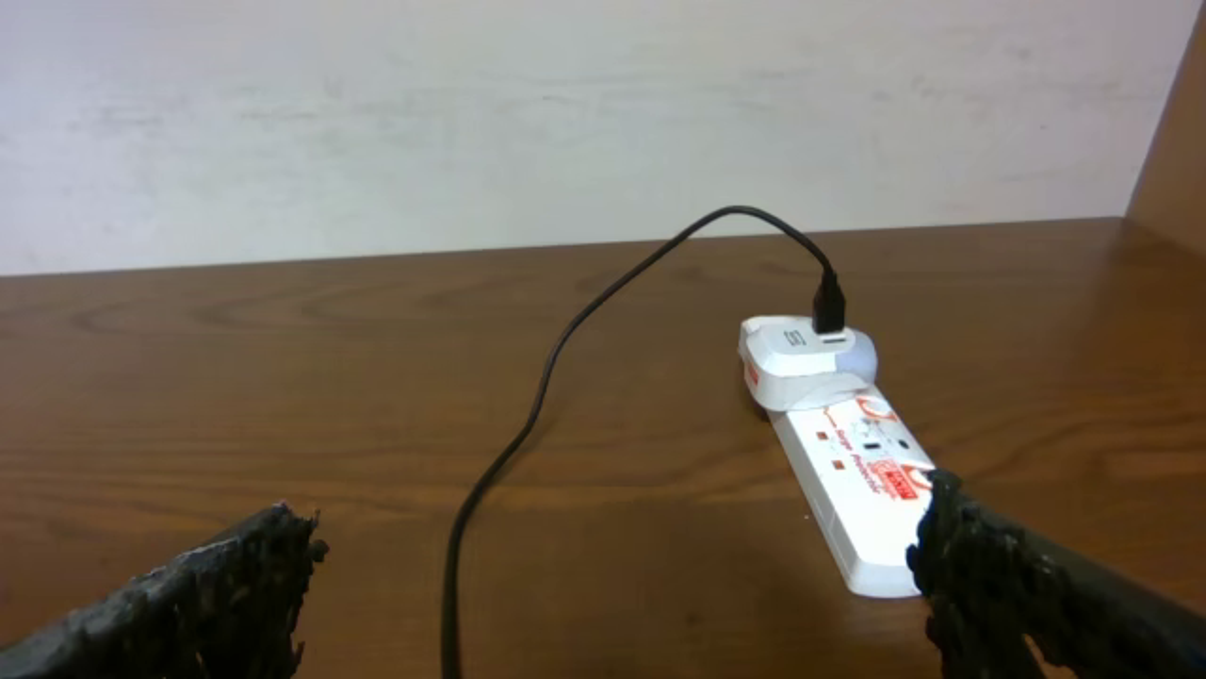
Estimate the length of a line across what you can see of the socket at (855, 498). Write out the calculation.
True size ~ 6.6 cm
Edge pixels: (814, 517), (931, 464)
Apparent size = sqrt((931 - 814)**2 + (517 - 464)**2) = 128 px
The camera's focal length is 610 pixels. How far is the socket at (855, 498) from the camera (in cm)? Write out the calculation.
Distance from the camera = focal length * true size / apparent size = 610 * 6.6 / 128 = 31.5 cm
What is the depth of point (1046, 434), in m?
0.349
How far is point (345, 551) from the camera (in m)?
0.305
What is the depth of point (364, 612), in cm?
27.5
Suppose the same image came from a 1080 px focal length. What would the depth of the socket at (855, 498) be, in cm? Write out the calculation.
Distance from the camera = focal length * true size / apparent size = 1080 * 6.6 / 128 = 55.7 cm
